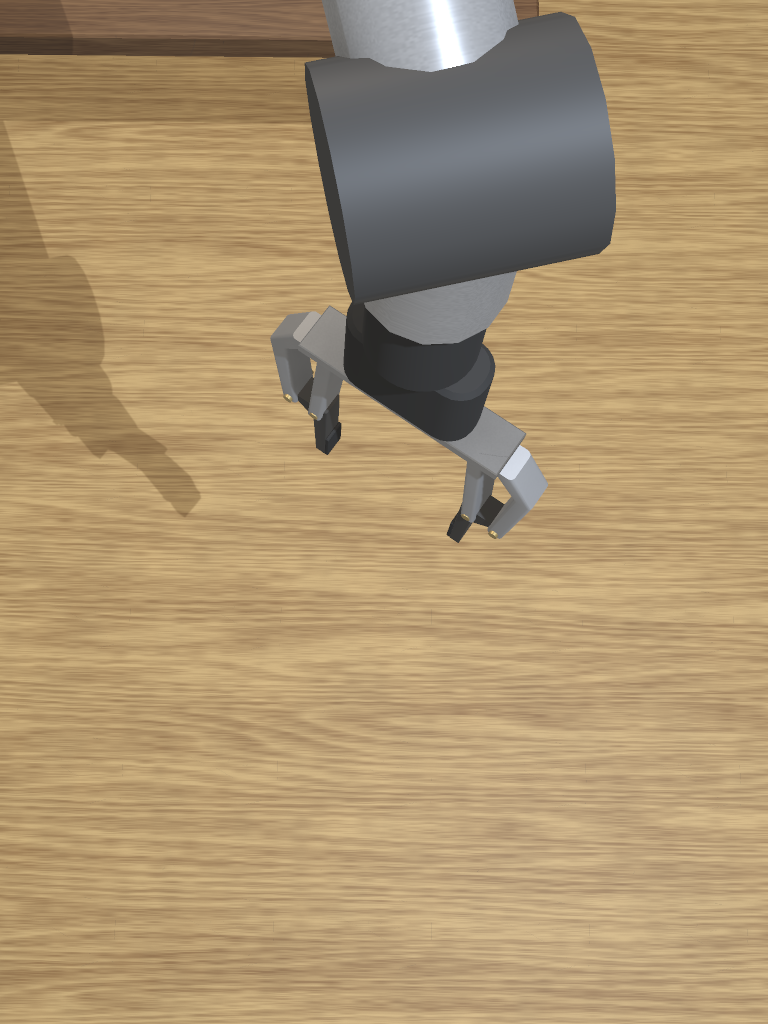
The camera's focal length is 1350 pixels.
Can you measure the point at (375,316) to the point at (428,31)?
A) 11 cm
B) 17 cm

A

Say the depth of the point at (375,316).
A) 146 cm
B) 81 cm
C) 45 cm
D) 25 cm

C

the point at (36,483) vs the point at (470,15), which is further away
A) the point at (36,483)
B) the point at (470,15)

A

